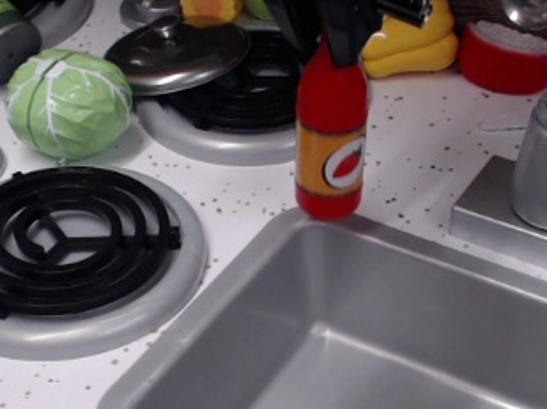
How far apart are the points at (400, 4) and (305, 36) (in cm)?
6.8
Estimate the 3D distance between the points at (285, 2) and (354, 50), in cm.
3.5
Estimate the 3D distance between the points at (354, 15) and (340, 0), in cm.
0.8
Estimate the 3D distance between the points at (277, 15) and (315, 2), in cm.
2.3
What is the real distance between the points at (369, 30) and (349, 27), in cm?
3.5
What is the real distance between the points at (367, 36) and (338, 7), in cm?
4.4
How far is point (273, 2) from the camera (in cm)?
45.2
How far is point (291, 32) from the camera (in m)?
0.470
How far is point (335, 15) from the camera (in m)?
0.435
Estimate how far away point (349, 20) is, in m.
0.433
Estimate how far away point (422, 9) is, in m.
0.422
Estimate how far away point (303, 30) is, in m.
0.476
